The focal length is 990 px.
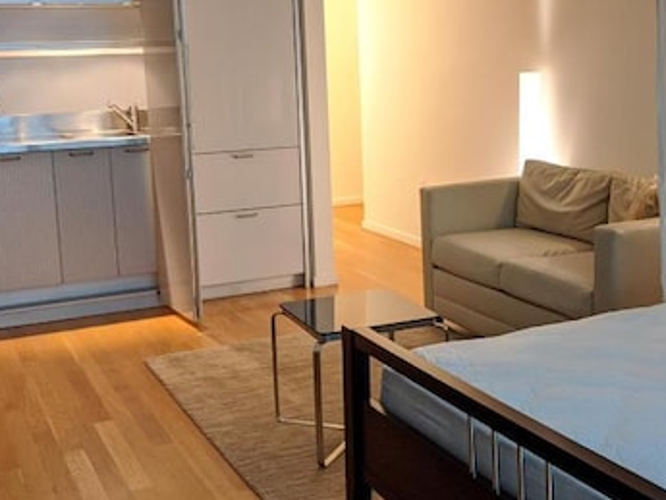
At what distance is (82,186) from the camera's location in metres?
5.30

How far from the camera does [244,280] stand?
5.71 meters

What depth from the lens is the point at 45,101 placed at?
5700mm

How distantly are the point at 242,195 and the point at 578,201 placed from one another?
194cm

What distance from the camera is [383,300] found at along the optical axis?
146 inches

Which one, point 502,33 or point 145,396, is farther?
point 502,33

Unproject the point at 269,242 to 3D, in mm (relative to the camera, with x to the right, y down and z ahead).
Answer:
(-363, -46, 5712)

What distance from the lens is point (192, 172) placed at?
5.05 m

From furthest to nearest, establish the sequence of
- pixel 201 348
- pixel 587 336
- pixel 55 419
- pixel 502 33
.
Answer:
pixel 502 33 > pixel 201 348 > pixel 55 419 > pixel 587 336

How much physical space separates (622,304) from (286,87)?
2.62 m

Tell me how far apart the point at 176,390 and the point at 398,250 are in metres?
2.98

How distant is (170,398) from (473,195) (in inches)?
72.3

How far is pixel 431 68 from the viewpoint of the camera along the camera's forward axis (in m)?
6.51

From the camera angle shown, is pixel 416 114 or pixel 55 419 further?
pixel 416 114

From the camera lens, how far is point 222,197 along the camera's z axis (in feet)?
18.2

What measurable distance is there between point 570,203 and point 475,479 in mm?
2736

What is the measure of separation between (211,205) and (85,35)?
1.23m

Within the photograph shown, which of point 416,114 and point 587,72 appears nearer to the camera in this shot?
point 587,72

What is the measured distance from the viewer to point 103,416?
155 inches

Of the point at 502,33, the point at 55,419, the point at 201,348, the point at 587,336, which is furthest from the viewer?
the point at 502,33

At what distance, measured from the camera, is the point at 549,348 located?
2.62 metres

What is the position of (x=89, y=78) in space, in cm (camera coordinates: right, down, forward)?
(-140, -99, 576)

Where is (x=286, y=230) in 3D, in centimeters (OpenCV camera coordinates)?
(-27, -11, 575)
